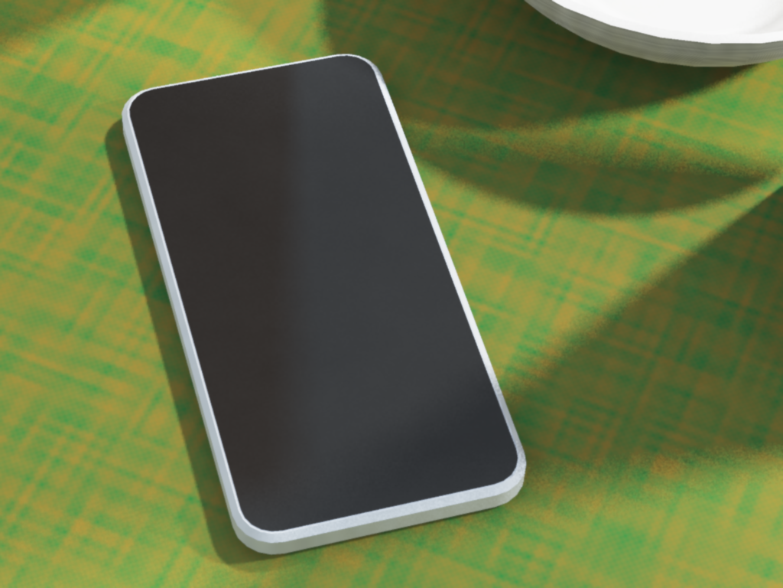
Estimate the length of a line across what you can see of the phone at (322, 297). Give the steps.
Physical size ≈ 7.0 cm
Endpoints: (180, 337), (451, 261)
Apparent size = √((451 − 180)² + (337 − 261)²) = 281 px
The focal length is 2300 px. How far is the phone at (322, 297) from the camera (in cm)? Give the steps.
Depth = focal length × physical size / apparent size = 2300 × 7.0 / 281 = 57.3 cm
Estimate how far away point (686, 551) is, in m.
0.531
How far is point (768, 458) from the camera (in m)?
0.548
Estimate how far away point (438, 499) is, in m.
0.528
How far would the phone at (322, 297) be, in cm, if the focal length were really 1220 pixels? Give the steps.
Depth = focal length × physical size / apparent size = 1220 × 7.0 / 281 = 30.4 cm
